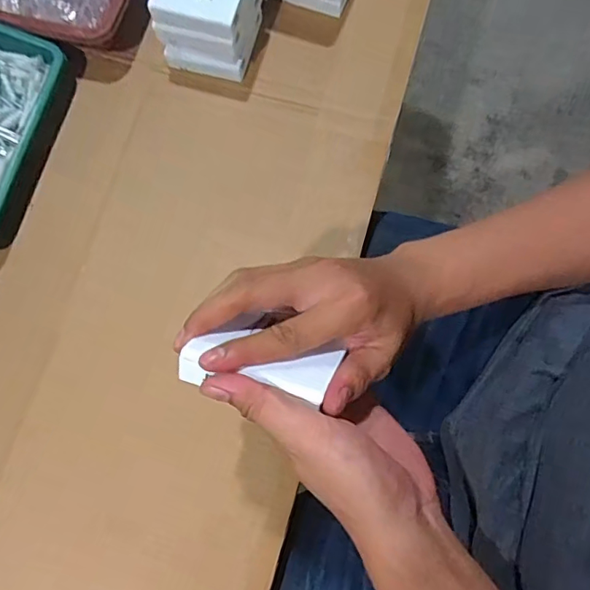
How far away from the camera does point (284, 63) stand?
1.910 feet

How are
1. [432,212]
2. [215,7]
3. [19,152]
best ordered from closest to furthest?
[215,7] → [19,152] → [432,212]

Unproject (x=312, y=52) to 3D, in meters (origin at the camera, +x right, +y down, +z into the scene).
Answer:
(0.020, -0.266, 0.585)

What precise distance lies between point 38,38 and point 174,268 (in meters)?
0.275

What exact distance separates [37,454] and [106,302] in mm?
155

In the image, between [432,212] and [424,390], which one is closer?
[424,390]

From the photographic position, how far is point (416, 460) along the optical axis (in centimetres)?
30.7

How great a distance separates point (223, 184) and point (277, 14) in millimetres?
214

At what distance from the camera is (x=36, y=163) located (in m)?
0.597

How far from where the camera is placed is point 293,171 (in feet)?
1.860

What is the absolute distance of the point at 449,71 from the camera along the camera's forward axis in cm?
136.0

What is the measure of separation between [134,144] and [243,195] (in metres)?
0.130

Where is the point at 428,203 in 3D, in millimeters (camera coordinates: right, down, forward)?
(337, -227, 1321)

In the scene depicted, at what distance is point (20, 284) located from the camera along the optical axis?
51.9 centimetres

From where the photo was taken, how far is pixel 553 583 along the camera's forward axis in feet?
0.930

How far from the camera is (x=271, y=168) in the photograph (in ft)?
1.867

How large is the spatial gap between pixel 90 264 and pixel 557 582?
1.585 ft

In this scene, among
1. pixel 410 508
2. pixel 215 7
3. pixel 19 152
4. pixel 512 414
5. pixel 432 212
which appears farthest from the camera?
pixel 432 212

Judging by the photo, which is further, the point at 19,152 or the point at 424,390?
the point at 19,152

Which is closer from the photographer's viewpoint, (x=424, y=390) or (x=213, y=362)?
(x=213, y=362)

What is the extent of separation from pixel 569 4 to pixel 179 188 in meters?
1.527

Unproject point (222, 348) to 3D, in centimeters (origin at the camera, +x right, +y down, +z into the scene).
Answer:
(-4.0, 3.0, 28.8)

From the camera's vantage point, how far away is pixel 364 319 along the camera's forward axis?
303mm
